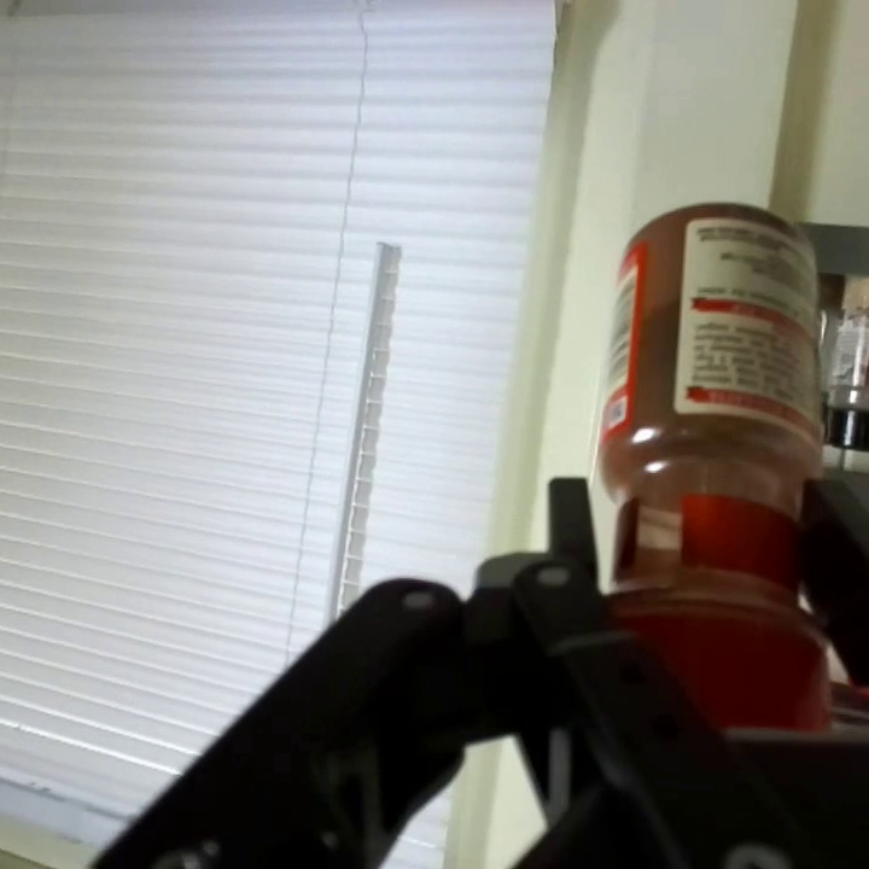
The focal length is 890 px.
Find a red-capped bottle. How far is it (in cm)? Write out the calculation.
Position in the image: (716, 445)
Opposite edges: (599, 470), (820, 465)
Size in pixels = sqrt((820 - 599)^2 + (470 - 465)^2) = 221 px
Actual size ≈ 4.1 cm
Depth = focal length * actual size / size in pixels = 890 * 4.1 / 221 = 16.5 cm
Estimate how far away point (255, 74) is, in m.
0.763
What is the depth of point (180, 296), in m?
0.782
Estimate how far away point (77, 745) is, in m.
0.793
